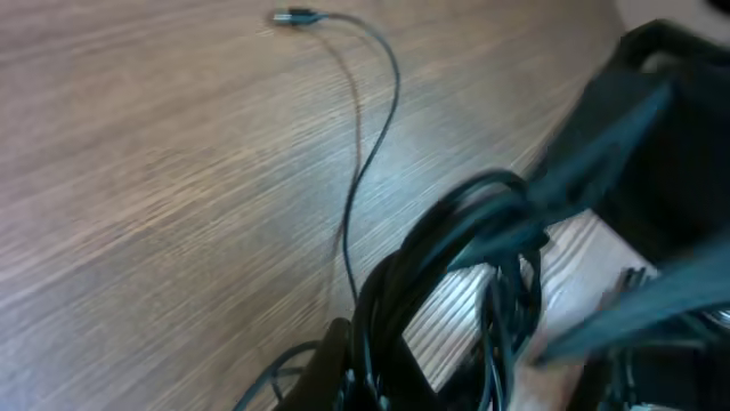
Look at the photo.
far object the plug seen at (294, 17) vs the spot at (419, 117)	The spot at (419, 117)
deeper object, the spot at (165, 96) vs the spot at (382, 101)	The spot at (382, 101)
viewer distance to the spot at (404, 175)	12.3 in
